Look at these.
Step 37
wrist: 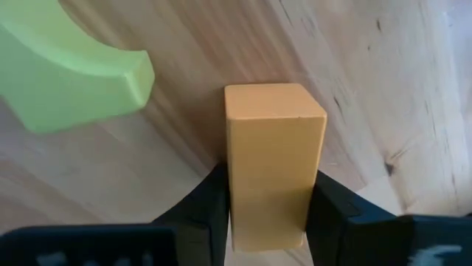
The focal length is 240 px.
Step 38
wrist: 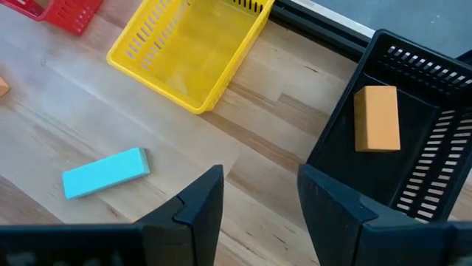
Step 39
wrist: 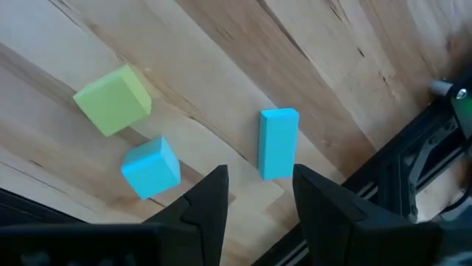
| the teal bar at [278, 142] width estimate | 32 mm |
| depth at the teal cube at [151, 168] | 164 mm |
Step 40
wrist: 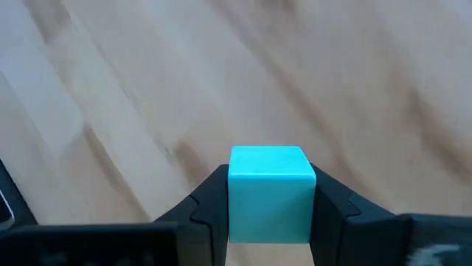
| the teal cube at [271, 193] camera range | 80 mm |
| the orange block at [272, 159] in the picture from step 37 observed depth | 75 mm |
